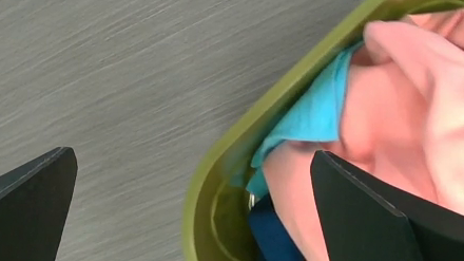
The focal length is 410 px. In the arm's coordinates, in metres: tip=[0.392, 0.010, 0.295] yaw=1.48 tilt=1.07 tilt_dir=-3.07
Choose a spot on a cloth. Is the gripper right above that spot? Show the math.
Cloth: pixel (436, 122)
Where the gripper would land: (254, 169)
Error right in the image ≈ 0.110 m
Error up in the image ≈ 0.025 m
Image right, in the arm's axes = (cos(yaw), sin(yaw)) = (cos(1.48), sin(1.48)) = (0.091, 0.996)
Image up, in the arm's axes = (-sin(yaw), cos(yaw)) = (-0.996, 0.091)
Move = error right × image right + error up × image up = 0.110 × (0.091, 0.996) + 0.025 × (-0.996, 0.091) = (-0.015, 0.112) m
New position = tip + move = (0.392, 0.010) + (-0.015, 0.112) = (0.377, 0.122) m
Length of the move = √((-0.015)² + 0.112²) = 0.113 m
Lined up (within 0.02 m)? 0.113 ≥ 0.02, so no
